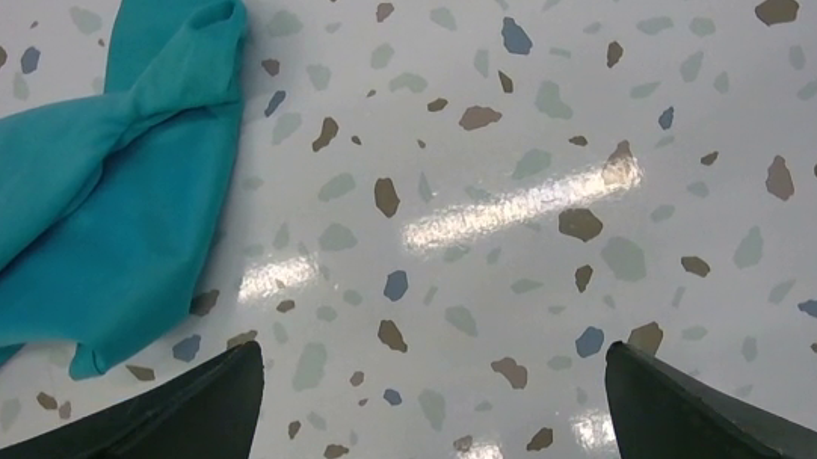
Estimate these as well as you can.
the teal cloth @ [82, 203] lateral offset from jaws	Left: 7 in.
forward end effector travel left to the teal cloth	6 in.
